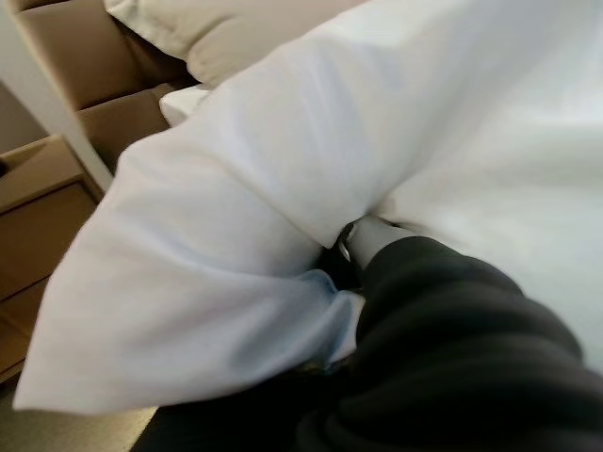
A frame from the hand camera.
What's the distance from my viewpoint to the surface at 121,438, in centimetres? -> about 50.9 centimetres
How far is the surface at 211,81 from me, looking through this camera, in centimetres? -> about 64.8 centimetres
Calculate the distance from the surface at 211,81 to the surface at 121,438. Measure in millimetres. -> about 725 millimetres
